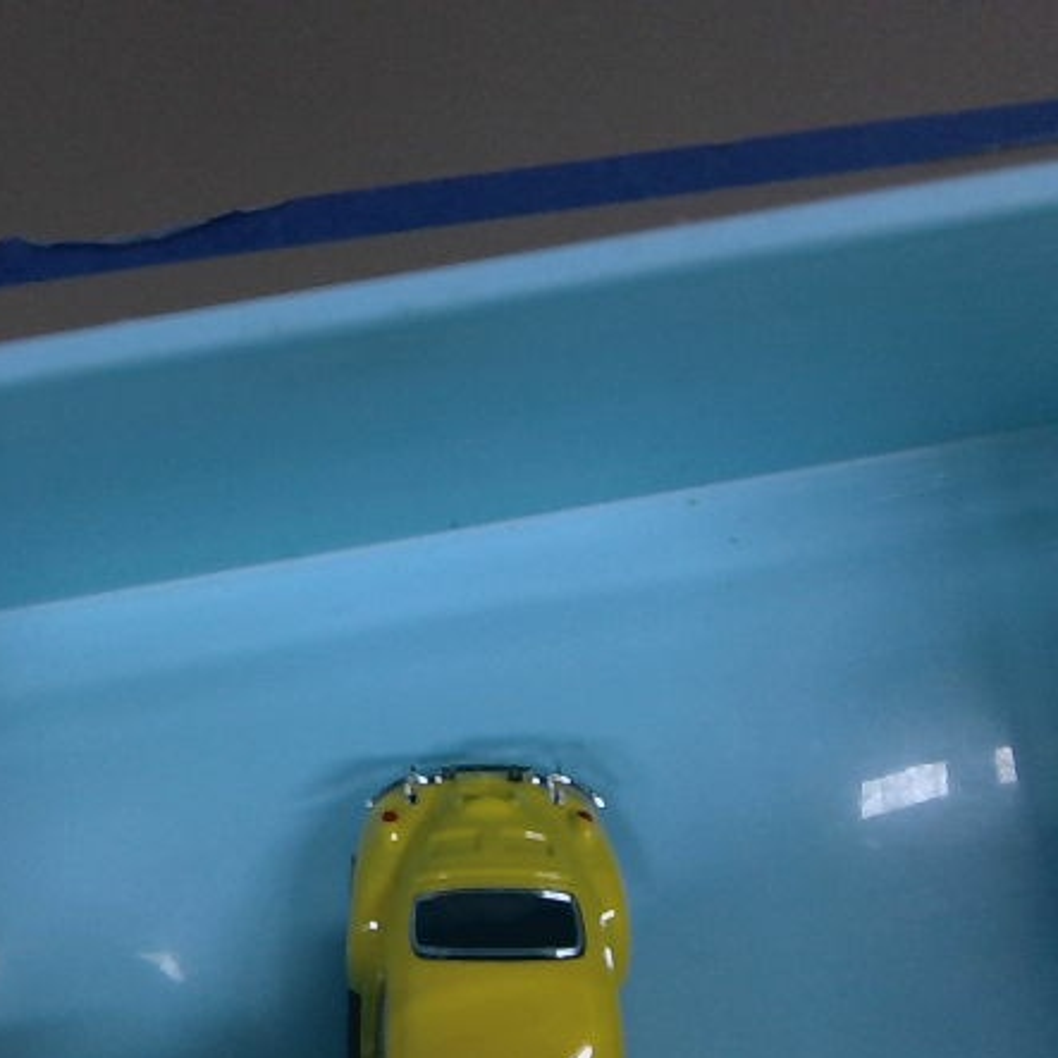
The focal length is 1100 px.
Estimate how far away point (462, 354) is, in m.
0.13
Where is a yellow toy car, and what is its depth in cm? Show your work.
Position in the image: (464, 882)
Endpoints: (347, 955), (626, 955)
Size in pixels = 626 − 347 = 279 px
True size ≈ 4.3 cm
Distance from the camera = focal length × true size ÷ size in pixels = 1100 × 4.3 ÷ 279 = 17.0 cm
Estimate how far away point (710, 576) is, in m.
0.21
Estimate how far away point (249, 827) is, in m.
0.20
